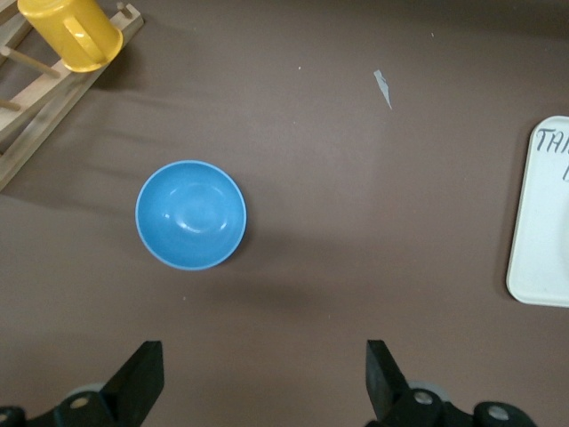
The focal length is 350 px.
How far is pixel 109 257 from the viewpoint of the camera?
47.4cm

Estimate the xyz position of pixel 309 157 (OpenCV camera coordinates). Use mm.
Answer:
(30, -82, 469)

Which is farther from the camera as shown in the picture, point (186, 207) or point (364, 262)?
point (364, 262)

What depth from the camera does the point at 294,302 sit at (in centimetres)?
48.8

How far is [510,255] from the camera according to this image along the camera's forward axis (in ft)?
1.602

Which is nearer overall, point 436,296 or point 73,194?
point 73,194

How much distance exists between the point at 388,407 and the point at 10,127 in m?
0.477

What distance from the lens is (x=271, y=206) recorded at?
0.474m

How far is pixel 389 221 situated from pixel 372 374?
367 mm

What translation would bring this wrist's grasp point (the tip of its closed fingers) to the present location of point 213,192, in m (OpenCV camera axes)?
(-0.086, -0.095, 0.288)

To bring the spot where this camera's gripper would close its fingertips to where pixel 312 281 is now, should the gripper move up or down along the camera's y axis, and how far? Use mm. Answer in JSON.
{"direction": "down", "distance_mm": 28}

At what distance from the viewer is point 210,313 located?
0.486 meters

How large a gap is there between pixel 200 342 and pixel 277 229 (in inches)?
7.77

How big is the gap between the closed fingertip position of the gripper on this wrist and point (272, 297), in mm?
327

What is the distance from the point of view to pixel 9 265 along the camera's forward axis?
47.1 centimetres

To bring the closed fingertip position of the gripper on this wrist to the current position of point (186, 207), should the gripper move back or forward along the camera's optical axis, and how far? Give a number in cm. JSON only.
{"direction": "forward", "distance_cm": 29.1}

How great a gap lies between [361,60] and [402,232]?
242 mm

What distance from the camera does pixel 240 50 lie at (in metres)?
0.453

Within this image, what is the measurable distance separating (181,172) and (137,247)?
0.132m

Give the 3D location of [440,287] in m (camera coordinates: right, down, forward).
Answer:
(0.220, 0.101, 0.493)

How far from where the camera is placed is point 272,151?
1.533ft

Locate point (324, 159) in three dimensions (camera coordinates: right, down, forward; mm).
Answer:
(50, -79, 470)

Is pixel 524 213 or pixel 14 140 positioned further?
pixel 524 213

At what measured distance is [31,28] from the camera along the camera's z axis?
1.451 feet

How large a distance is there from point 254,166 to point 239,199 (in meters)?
0.063
